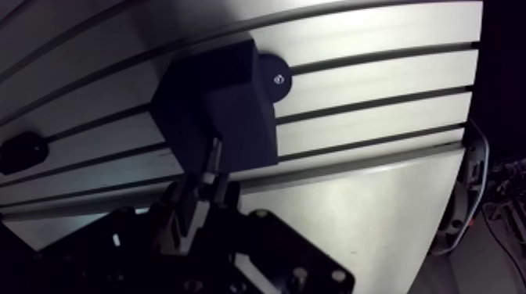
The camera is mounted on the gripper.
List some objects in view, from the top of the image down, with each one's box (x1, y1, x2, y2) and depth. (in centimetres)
1. black plastic part: [150, 40, 278, 174], 18.5 cm
2. black plastic part: [259, 54, 293, 103], 23.8 cm
3. black plastic part: [0, 132, 49, 175], 29.4 cm

